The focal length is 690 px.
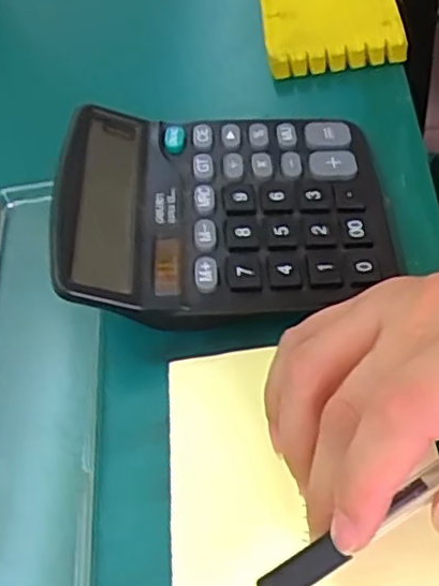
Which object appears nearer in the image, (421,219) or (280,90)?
(421,219)

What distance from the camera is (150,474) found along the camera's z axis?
0.271m

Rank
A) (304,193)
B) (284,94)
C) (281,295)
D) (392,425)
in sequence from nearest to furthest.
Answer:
(392,425)
(281,295)
(304,193)
(284,94)

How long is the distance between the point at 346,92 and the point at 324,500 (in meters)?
0.257

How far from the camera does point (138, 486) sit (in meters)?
0.269

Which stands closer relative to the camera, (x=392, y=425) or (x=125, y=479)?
(x=392, y=425)

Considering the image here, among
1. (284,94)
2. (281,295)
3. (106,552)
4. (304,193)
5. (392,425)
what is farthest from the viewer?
(284,94)

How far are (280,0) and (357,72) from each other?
7.3 centimetres

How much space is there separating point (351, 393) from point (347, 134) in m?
0.175

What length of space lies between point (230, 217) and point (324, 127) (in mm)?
76

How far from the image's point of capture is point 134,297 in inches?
11.18

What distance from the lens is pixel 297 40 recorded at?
0.399m

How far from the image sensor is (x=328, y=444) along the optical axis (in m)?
0.211

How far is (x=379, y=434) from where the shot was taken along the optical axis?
0.618 feet

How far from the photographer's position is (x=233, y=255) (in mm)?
298

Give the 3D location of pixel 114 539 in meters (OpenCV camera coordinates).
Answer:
(-0.039, 0.091, 0.258)

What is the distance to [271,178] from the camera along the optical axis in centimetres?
32.6

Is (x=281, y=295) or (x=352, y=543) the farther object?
(x=281, y=295)

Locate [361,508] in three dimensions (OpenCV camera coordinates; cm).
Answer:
(4.0, 6.1, 19.3)

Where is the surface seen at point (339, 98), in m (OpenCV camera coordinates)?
(0.069, -0.112, 0.391)

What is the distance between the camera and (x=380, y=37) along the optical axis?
38.9cm

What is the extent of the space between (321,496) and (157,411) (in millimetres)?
92

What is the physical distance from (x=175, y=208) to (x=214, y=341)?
0.065 m
